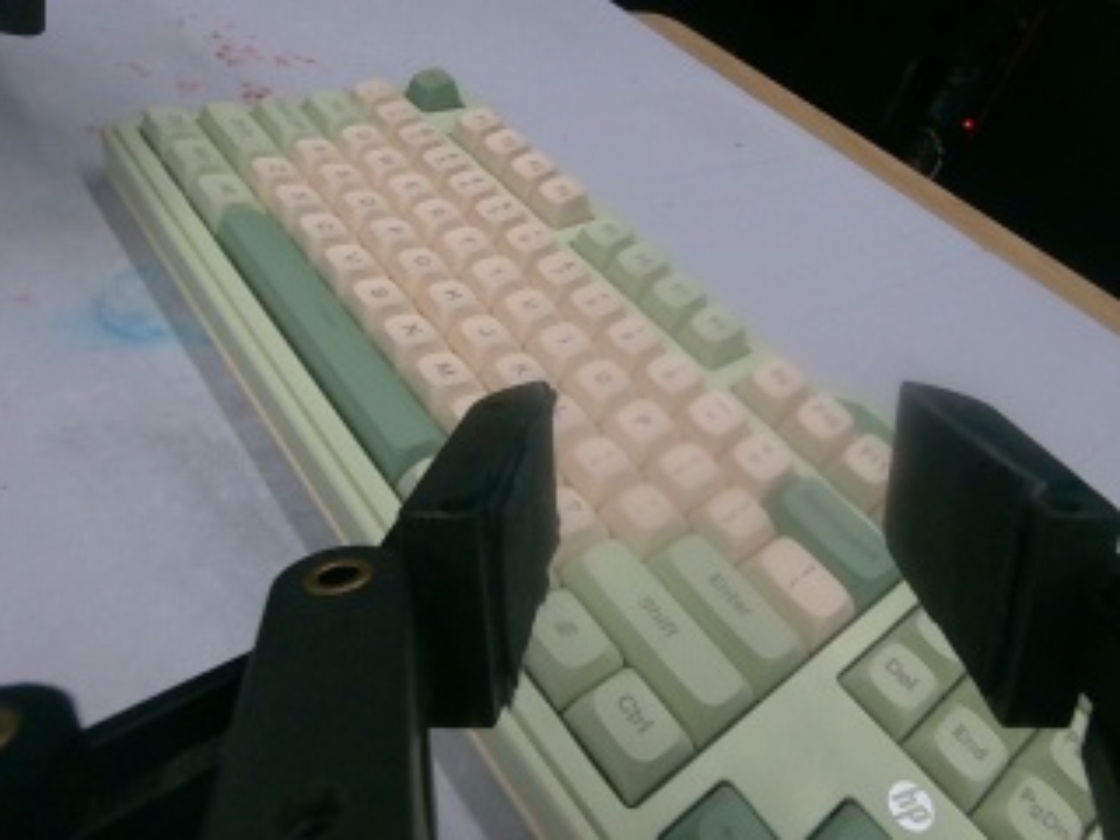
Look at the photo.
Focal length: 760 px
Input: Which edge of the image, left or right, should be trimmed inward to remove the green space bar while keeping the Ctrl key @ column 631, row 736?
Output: left
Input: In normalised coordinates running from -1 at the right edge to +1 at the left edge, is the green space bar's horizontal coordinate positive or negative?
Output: positive
